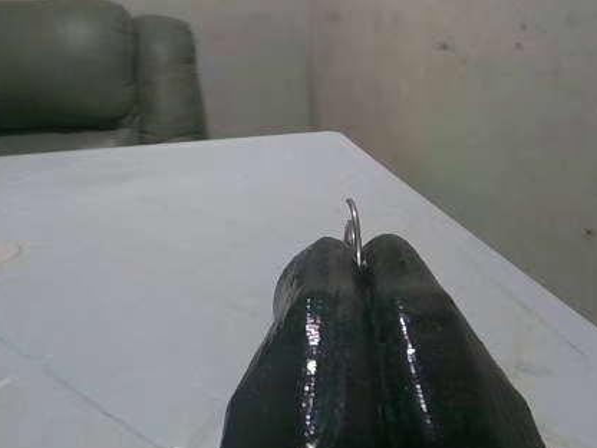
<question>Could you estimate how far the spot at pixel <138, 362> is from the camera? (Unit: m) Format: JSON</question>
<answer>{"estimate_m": 0.310}</answer>
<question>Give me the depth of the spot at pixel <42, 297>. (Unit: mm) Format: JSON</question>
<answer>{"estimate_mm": 388}</answer>
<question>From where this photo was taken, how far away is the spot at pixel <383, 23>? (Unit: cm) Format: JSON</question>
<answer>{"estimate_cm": 118.0}</answer>
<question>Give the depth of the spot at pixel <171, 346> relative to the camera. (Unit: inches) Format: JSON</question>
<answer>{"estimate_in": 12.8}</answer>
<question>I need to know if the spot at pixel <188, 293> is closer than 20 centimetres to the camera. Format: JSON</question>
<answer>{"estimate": false}</answer>
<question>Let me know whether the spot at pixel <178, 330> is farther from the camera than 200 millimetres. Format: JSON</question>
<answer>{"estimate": true}</answer>
